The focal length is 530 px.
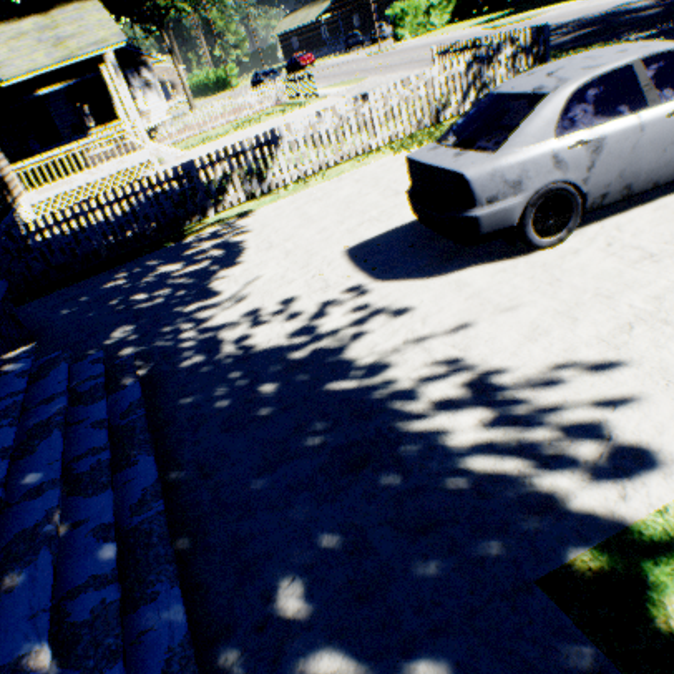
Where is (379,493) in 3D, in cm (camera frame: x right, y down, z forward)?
(28, 110, 365)

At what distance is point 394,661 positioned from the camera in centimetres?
264

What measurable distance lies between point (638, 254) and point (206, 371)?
462 centimetres

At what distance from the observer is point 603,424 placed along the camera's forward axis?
12.2 feet

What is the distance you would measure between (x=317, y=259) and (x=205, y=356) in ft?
8.38

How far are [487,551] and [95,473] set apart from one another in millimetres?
2964

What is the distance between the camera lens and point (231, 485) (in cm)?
410

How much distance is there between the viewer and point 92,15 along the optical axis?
20.3m

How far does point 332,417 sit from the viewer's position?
14.9 ft

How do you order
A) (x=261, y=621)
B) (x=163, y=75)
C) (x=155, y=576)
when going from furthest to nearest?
(x=163, y=75) → (x=155, y=576) → (x=261, y=621)

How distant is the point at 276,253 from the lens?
8.75 metres

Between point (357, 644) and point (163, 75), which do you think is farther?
point (163, 75)

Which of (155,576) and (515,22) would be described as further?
(515,22)

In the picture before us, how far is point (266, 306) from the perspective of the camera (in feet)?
22.9

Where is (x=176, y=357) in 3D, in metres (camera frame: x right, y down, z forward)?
(-1.97, 0.27, 6.37)

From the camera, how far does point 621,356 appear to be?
428 cm

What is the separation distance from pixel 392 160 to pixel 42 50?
14615mm

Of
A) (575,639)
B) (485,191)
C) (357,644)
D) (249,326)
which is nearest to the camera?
(575,639)

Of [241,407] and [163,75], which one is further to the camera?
[163,75]

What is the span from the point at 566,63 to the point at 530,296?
2.88 metres

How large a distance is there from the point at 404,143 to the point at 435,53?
737 centimetres

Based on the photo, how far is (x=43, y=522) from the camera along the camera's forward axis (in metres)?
3.38

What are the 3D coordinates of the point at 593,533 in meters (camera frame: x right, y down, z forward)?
(1.42, 1.11, 3.01)
